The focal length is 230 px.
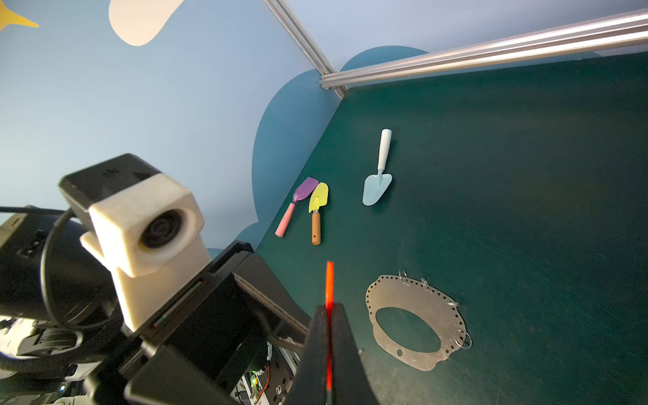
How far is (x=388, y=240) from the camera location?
473 millimetres

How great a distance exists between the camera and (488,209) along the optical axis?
15.15 inches

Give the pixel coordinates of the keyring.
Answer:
[403,277]

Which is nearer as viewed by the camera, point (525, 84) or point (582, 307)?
point (582, 307)

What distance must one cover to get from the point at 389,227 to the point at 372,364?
23.2 cm

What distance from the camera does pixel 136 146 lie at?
1.841 feet

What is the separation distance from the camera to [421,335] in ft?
1.192

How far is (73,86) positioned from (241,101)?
1.160 ft

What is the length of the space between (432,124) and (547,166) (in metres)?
0.231

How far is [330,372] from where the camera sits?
7.1cm

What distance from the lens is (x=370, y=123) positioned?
0.688 metres

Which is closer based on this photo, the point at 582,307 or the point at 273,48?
the point at 582,307

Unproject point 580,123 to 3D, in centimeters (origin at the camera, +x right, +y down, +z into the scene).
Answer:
(40.2, -9.0, 35.8)

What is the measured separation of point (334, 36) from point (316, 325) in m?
0.775

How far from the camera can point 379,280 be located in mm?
447

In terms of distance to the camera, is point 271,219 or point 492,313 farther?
point 271,219

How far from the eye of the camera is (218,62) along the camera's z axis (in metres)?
0.633

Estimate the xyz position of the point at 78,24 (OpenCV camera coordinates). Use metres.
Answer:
(-0.514, -0.310, 0.469)
